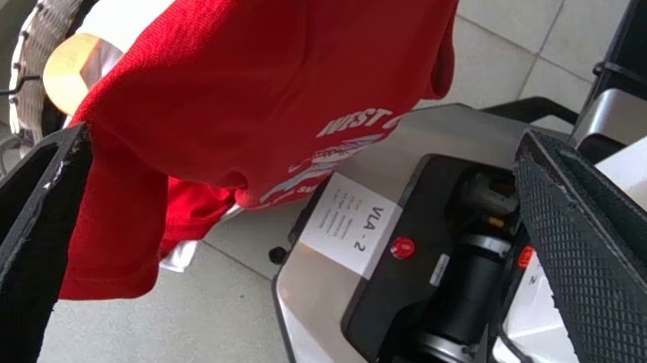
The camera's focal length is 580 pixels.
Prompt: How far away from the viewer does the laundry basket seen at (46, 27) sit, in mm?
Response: Roughly 670 millimetres

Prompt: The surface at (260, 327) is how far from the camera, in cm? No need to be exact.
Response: Roughly 93 centimetres

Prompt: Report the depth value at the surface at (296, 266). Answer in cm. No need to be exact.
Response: Roughly 72 centimetres

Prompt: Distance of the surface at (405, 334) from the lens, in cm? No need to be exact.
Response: Roughly 77 centimetres

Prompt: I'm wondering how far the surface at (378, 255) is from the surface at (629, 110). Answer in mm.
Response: Roughly 312 millimetres

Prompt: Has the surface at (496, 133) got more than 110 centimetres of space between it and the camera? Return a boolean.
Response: False

